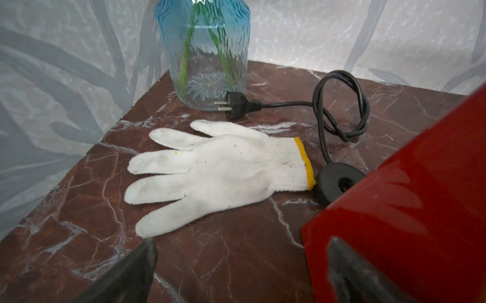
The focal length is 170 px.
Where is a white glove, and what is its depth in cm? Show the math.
Pixel: (218, 173)
Edge pixels: (125, 191), (300, 139)
Size in the image = √((300 − 125)² + (191 − 139)²) = 183 px
True size ≈ 21.2 cm
Distance from the camera = focal length × true size / size in the image = 170 × 21.2 / 183 = 19.7 cm
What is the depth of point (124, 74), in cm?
29.7
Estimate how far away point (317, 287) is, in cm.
13.5
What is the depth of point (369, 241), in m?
0.09
